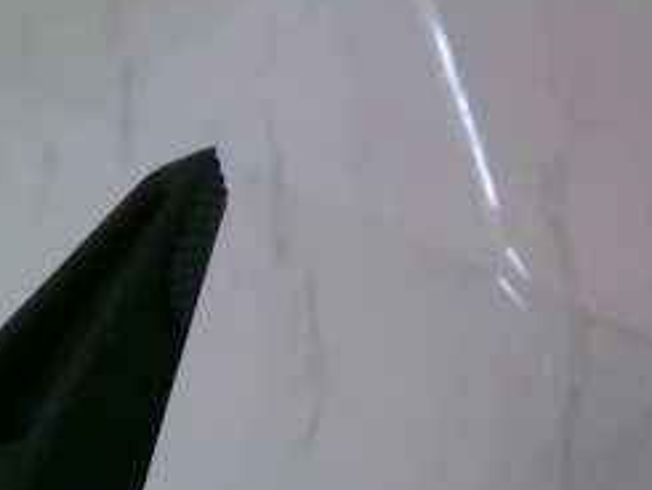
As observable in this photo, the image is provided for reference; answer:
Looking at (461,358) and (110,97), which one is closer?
(461,358)

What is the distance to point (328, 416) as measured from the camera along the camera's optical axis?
1.134m

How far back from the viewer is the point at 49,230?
4.773 feet

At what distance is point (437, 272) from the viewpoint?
1.177 metres

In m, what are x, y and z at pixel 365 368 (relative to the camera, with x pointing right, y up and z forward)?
(0.057, -0.161, 1.148)

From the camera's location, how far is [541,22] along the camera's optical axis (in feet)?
4.321

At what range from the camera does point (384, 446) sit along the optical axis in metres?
1.091

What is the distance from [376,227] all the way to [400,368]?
0.218 meters

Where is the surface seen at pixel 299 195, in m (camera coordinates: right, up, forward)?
(-0.034, 0.074, 1.317)

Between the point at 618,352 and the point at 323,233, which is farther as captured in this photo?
the point at 323,233

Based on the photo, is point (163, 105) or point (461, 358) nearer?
point (461, 358)

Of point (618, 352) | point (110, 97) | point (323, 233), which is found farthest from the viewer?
point (110, 97)

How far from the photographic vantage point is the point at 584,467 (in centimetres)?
99.3

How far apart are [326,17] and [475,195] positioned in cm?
46.0

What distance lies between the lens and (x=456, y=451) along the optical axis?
1055 millimetres

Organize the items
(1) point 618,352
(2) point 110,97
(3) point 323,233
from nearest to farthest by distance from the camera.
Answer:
(1) point 618,352 < (3) point 323,233 < (2) point 110,97

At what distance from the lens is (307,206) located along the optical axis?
130.4cm

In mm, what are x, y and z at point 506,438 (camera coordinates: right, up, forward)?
(221, -234, 1041)

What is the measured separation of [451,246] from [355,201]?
16.8 cm

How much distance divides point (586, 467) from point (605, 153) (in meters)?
0.440

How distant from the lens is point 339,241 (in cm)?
125.7

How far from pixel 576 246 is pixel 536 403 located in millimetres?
221

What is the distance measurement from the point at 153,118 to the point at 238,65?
0.165 meters
